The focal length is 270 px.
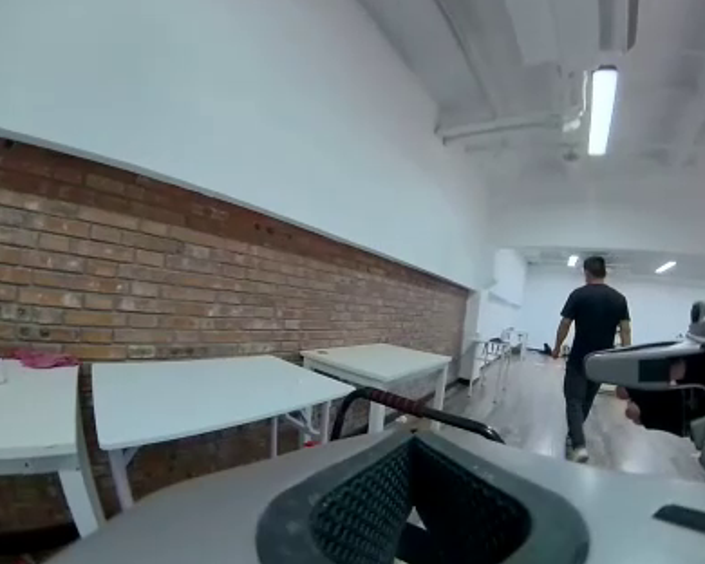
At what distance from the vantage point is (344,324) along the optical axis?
5.799ft

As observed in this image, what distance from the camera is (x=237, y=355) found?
1240mm

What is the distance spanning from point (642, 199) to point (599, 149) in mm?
1318

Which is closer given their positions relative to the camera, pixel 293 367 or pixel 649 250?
pixel 293 367

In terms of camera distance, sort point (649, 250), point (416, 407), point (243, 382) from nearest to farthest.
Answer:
1. point (416, 407)
2. point (243, 382)
3. point (649, 250)

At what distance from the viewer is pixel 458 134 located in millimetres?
2277

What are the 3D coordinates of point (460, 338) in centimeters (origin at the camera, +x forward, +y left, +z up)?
(345.3, -145.2, -77.7)

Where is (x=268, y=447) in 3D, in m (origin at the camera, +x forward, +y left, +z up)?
(1.344, 0.488, -0.885)

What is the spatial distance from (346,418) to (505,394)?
238.1cm

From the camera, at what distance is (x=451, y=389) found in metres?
3.188

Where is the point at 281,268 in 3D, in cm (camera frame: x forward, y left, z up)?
(140.8, 36.5, 7.1)

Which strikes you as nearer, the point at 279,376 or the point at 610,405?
the point at 279,376

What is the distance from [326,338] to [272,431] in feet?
2.025

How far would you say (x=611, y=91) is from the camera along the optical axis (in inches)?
46.86

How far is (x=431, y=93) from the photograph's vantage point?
2.207 m

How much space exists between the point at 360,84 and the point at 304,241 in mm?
1060

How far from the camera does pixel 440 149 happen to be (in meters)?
2.379

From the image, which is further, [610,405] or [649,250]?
[610,405]

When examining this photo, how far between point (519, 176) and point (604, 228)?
1383 millimetres

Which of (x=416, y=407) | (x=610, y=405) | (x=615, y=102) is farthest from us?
(x=610, y=405)

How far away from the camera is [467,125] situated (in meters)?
2.176

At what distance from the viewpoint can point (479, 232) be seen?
331.9 centimetres

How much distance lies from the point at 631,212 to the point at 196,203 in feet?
13.869
